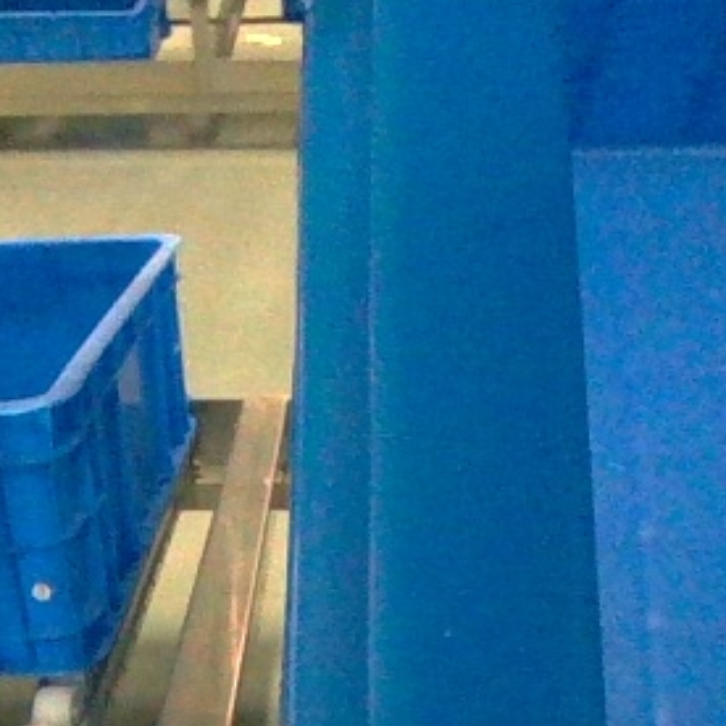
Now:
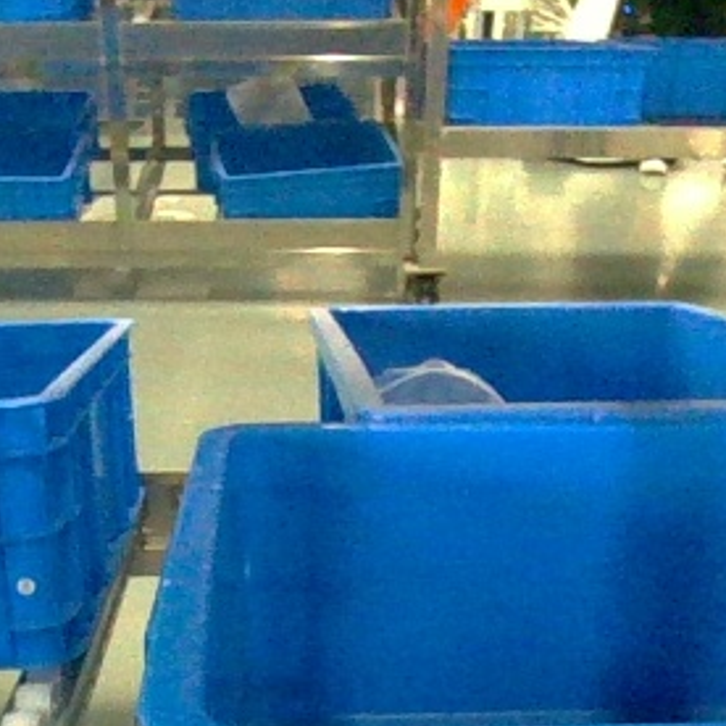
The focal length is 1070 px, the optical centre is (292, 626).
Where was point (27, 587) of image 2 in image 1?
[43, 593]
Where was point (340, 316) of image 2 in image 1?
hidden
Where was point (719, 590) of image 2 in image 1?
out of view
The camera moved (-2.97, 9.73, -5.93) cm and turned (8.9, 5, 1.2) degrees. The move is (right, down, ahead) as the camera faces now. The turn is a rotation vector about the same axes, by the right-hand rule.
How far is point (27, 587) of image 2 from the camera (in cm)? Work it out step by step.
In image 1: (43, 593)
Lens distortion: small
Corrected for the turn = (43, 593) rotated by (-8.9, -5, -1.2) degrees = (-59, 768)
Shift in y = 768 - 587 = 181 px
Pixels from centre = 768 - 626 = 142 px
Depth = (focal length * move down - pixels from centre * move ahead) / shift = (1070 * 9.73 - 142 * (-5.93)) / 181 = (10411.1 - (-842.06)) / 181 = 11253.16 / 181 = 62.2 cm
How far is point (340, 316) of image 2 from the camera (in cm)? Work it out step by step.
In image 1: hidden, so can't triangulate
Depth by eye ≈ 94.2 cm
